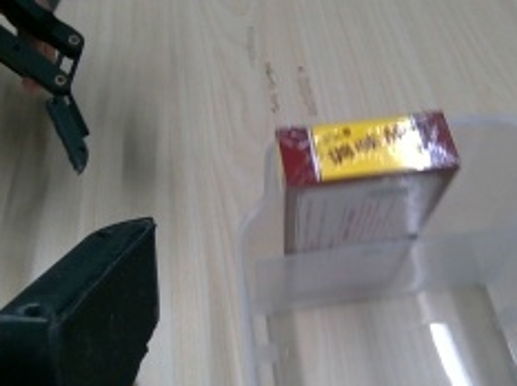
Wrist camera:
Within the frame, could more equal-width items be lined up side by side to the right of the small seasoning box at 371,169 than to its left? no
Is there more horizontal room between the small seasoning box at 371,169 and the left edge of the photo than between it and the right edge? yes
